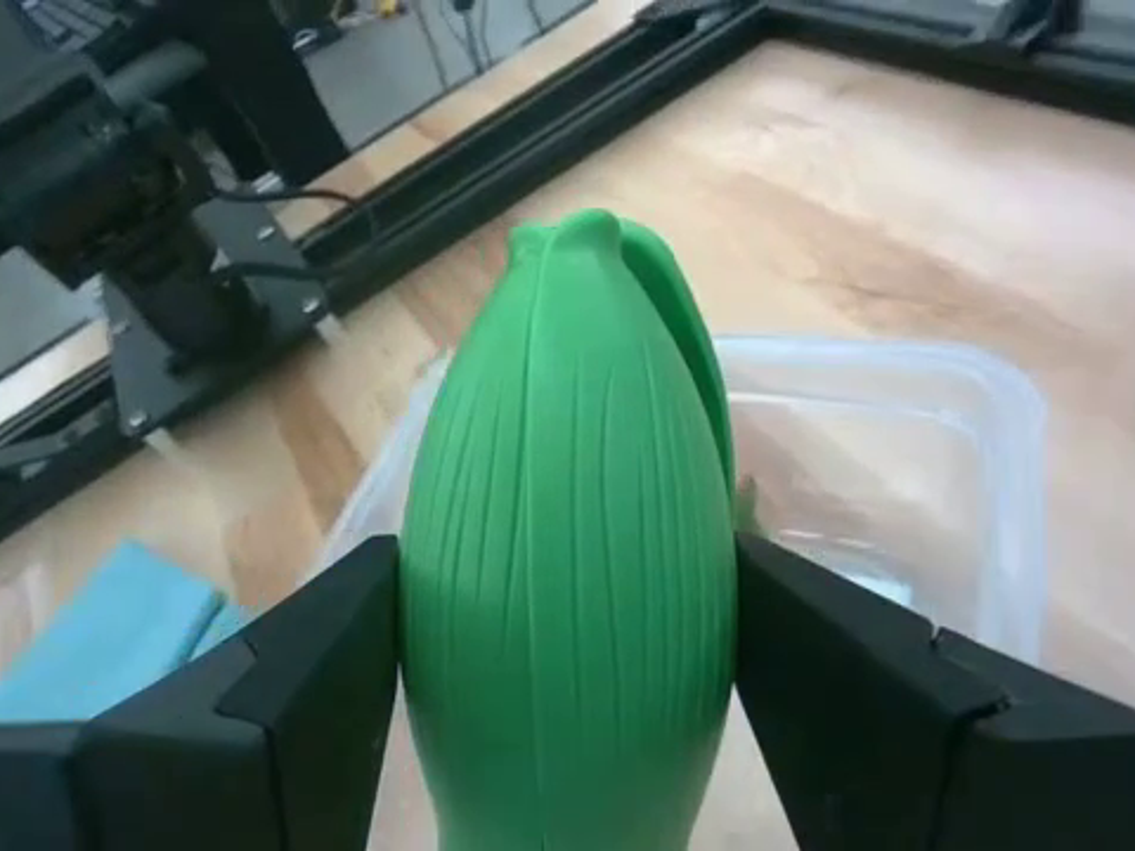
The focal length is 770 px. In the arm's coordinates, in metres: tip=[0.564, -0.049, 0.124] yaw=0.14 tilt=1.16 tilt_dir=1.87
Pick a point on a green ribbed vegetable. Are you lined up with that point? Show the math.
Green ribbed vegetable: pixel (568, 594)
Spot straight below the gripper: (563, 560)
Error right in the image ≈ 0.006 m
Error up in the image ≈ -0.018 m
Image right, in the arm's axes = (cos(yaw), sin(yaw)) = (cos(0.14), sin(0.14)) = (0.990, 0.140)
Image up, in the arm's axes = (-sin(yaw), cos(yaw)) = (-0.140, 0.990)
Move = error right × image right + error up × image up = 0.006 × (0.990, 0.140) + (-0.018) × (-0.140, 0.990) = (0.008, -0.017) m
Target = tip + move = (0.564, -0.049) + (0.008, -0.017) = (0.572, -0.066) m
Length of the move = √(0.008² + (-0.017)²) = 0.019 m
Lined up (within 0.02 m)? 0.019 < 0.02, so yes
